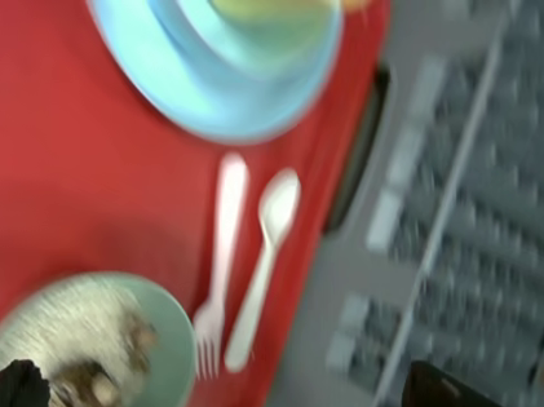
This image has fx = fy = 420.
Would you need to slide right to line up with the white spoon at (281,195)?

Yep.

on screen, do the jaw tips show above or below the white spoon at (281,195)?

Below.

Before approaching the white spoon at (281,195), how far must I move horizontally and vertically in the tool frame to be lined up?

43 millimetres right, 41 millimetres down.

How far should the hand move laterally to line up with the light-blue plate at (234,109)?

7 millimetres right.

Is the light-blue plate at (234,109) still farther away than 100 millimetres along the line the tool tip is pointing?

Yep.

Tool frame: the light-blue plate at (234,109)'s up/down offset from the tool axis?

23 millimetres up.

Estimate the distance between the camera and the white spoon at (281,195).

317 millimetres.

